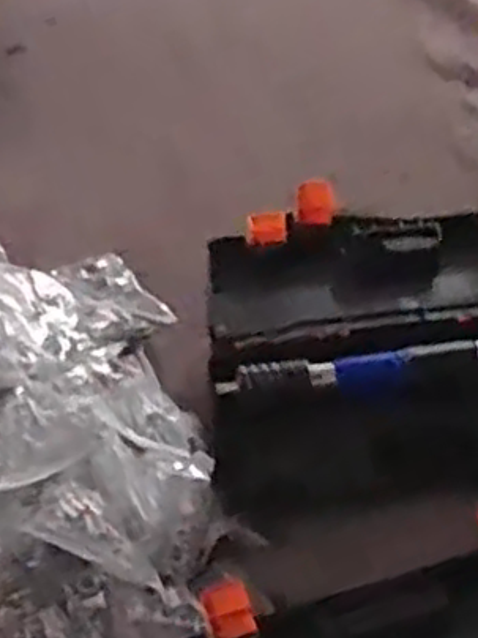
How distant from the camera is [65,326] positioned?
87.3 centimetres

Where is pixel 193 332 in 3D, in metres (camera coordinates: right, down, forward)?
(-0.042, 0.015, 0.905)

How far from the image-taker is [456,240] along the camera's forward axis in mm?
907

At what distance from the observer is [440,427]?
29.53 inches

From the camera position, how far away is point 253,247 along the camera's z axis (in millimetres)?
892

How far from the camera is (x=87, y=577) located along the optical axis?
739 mm

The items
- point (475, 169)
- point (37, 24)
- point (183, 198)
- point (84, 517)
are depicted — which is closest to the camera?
point (84, 517)

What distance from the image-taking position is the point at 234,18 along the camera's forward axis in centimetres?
124.7

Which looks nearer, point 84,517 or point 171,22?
point 84,517

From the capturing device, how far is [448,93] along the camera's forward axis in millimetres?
1075

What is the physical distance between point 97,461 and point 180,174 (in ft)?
1.531

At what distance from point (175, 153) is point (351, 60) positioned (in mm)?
239

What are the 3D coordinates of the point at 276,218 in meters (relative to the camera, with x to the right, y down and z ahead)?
(0.038, -0.095, 0.936)

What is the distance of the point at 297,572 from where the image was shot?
740 mm

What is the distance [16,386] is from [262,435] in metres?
0.208

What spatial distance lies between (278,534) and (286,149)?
0.514 metres

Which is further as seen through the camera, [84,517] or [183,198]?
[183,198]

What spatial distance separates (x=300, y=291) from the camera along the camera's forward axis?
0.867 meters

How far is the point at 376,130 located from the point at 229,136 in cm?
17.3

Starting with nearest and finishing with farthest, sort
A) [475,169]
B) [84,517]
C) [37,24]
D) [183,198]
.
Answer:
[84,517] < [475,169] < [183,198] < [37,24]

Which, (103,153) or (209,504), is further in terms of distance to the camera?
(103,153)

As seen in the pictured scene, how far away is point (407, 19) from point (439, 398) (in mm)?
589

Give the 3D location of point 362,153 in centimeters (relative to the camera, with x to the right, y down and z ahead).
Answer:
(13.9, -18.0, 107.2)
